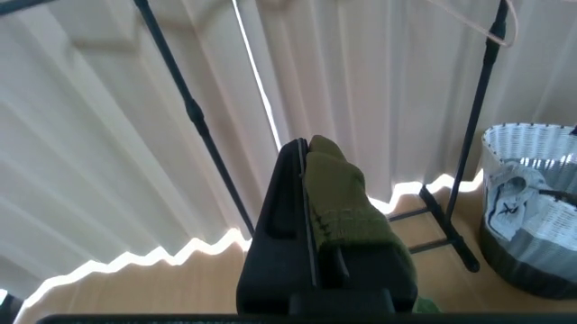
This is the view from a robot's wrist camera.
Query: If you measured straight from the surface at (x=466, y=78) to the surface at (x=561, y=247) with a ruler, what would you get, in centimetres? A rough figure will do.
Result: Best guess: 56 cm.
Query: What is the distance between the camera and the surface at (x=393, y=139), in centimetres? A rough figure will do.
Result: The depth is 110 cm.
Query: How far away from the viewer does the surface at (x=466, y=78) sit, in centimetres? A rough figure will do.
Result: Looks like 98 cm.
